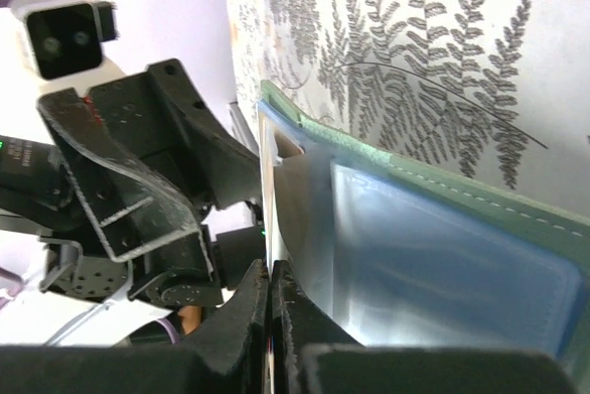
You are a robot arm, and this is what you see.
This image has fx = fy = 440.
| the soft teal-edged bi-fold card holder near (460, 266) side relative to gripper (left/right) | Right |
